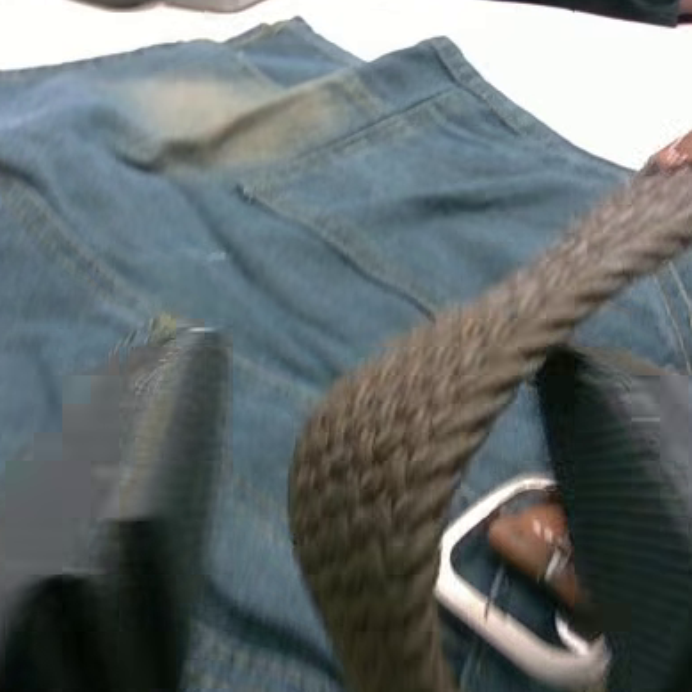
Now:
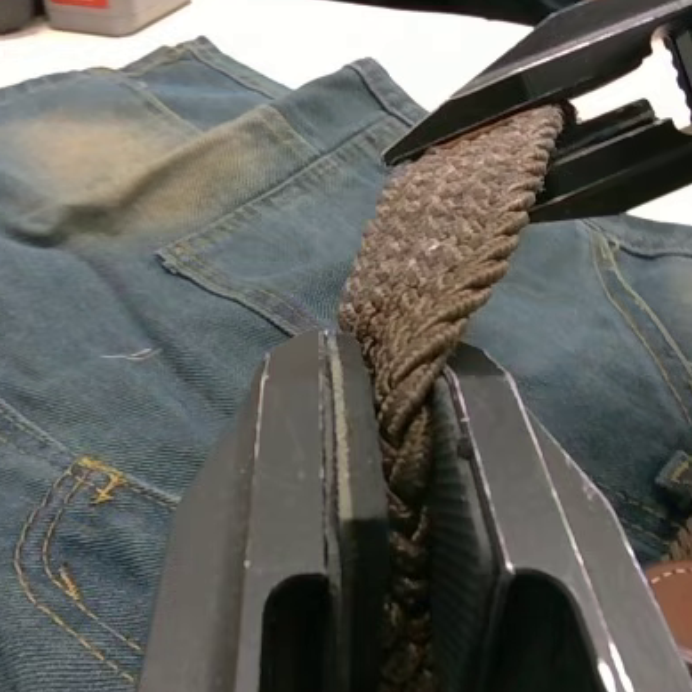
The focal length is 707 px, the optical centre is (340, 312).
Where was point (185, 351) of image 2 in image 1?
[252, 254]
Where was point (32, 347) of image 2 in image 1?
[129, 242]
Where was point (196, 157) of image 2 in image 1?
[280, 110]
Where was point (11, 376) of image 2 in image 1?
[111, 261]
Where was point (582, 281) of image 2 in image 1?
hidden
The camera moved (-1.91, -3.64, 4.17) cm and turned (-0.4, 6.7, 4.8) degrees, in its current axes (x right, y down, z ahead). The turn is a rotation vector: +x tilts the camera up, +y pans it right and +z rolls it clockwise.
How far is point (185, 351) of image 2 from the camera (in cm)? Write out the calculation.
Same point in image 1: (252, 254)
Lens distortion: small
Without the rotation = (252, 254) rotated by (0.4, -6.7, -4.8) degrees = (162, 259)
Parallax in y = 259 - 351 = -92 px
Pixels from centre = 259 - 312 = -53 px
Depth = (focal length * move down - pixels from centre * move ahead) / parallax = (707 * (-3.64) - (-53) * 4.17) / (-92) = (-2573.48 - (-221.01)) / (-92) = -2352.47 / (-92) = 25.6 cm
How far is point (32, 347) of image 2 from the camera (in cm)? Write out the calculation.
Same point in image 1: (129, 242)
Lens distortion: small
Without the rotation = (129, 242) rotated by (0.4, -6.7, -4.8) degrees = (30, 256)
Parallax in y = 256 - 347 = -91 px
Pixels from centre = 256 - 312 = -56 px
Depth = (focal length * move down - pixels from centre * move ahead) / parallax = (707 * (-3.64) - (-56) * 4.17) / (-91) = (-2573.48 - (-233.52)) / (-91) = -2339.96 / (-91) = 25.7 cm
